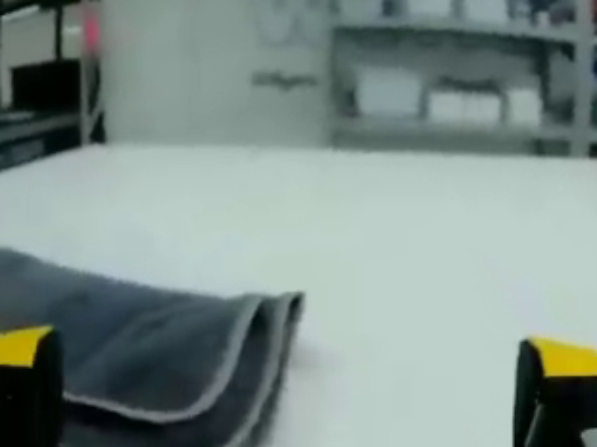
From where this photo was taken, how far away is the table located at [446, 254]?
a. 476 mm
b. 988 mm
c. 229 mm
a
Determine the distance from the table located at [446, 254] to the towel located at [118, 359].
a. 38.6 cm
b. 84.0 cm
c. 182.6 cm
a
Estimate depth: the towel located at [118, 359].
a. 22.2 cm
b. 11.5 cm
a
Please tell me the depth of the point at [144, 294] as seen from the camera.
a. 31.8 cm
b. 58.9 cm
a
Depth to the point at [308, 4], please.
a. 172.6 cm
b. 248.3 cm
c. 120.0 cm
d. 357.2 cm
b
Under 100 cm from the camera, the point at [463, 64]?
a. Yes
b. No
b
